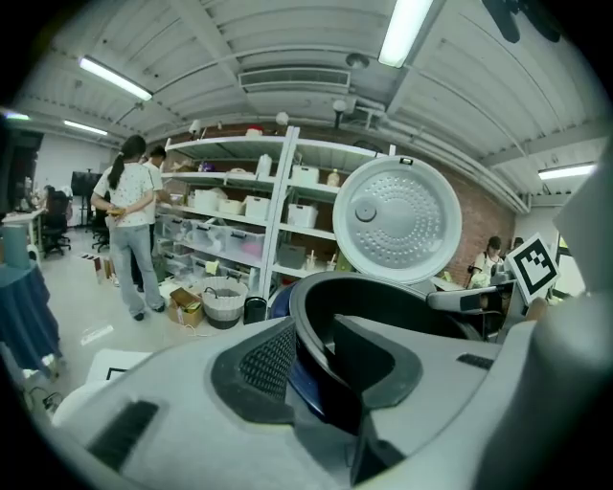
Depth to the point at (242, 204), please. The distance from the camera to the point at (242, 204) comes out to 1.39 m.
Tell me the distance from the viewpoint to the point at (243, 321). Relative to the camera, the point at (243, 321) sits at a depth of 1.18 m.
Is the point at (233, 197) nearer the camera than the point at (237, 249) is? No.
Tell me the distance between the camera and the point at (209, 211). Seen from the camera, the point at (209, 211) lies at a depth of 1.37 m.
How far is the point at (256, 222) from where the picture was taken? Seen from the camera, the point at (256, 222) lies at a depth of 1.34 m.
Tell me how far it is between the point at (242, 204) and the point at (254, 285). The direct distance between the point at (242, 204) and the point at (254, 285) works out to 0.86 m.
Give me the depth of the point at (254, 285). The point at (254, 285) is at a depth of 1.44 m.
